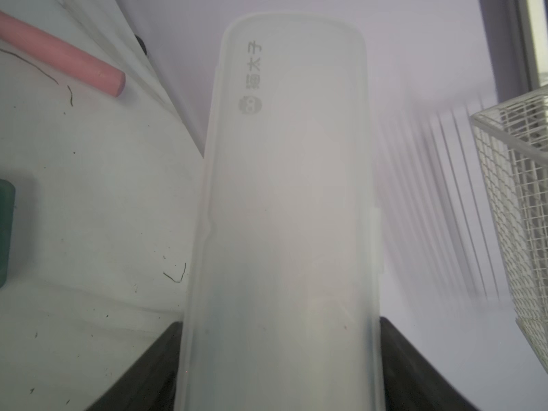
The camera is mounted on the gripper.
The depth at the spot at <534, 372> is 14.2 inches.
The depth at the spot at <264, 171> is 3.8 inches.
The depth at the spot at <71, 344> is 6.9 inches.
